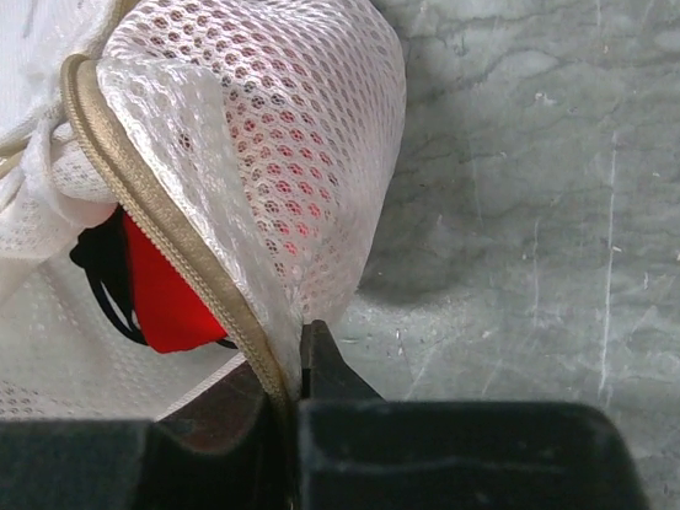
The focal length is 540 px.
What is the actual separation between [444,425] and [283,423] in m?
0.049

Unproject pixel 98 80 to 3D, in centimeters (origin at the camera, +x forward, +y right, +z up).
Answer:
(9.7, -4.4, 3.2)

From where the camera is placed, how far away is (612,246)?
175mm

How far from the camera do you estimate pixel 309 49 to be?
0.432 ft

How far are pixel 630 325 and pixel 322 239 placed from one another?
120mm

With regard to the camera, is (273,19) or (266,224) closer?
(266,224)

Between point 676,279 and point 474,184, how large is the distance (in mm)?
70

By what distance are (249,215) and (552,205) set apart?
0.398 feet

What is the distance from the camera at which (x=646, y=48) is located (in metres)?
0.158

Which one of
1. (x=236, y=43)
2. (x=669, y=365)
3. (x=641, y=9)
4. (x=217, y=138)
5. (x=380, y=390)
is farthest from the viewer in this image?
(x=380, y=390)

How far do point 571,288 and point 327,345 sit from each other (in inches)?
4.14

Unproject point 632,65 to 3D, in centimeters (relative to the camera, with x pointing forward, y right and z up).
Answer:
(16.1, 8.7, 5.6)

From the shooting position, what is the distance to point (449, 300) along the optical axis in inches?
8.02

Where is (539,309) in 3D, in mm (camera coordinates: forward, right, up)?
(190, 70, -19)

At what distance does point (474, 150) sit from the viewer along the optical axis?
0.611ft

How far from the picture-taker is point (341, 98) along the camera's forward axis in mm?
136

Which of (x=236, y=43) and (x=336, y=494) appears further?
(x=236, y=43)

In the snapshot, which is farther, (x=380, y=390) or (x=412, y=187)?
(x=380, y=390)

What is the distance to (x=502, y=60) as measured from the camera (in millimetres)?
175

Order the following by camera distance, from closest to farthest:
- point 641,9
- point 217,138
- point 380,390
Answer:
point 217,138 < point 641,9 < point 380,390

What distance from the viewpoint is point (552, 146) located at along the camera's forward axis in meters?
0.175

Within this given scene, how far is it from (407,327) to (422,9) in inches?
4.59

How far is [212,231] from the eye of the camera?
0.289 feet
